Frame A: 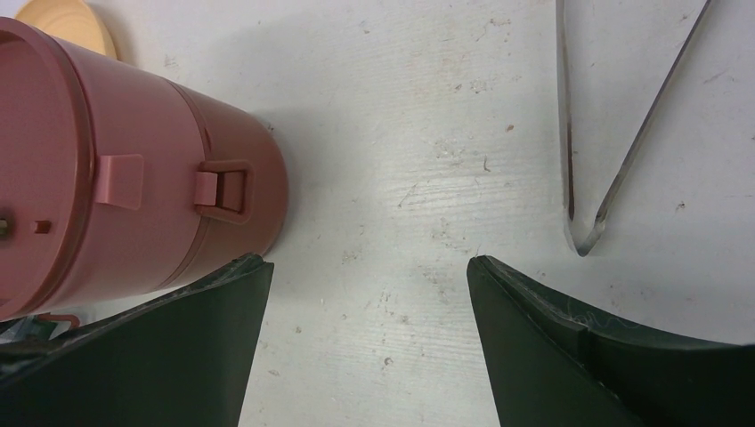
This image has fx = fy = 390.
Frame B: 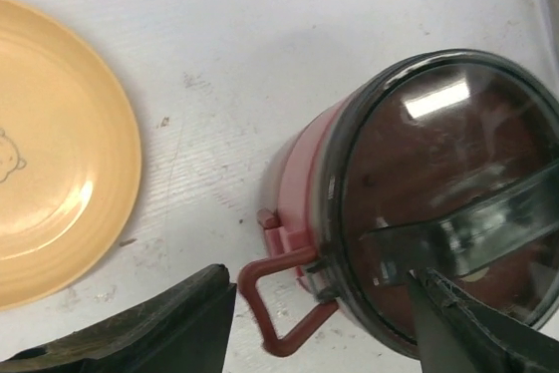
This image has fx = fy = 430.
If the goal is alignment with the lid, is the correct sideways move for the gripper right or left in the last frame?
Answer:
right
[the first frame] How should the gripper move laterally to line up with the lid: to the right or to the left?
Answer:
left
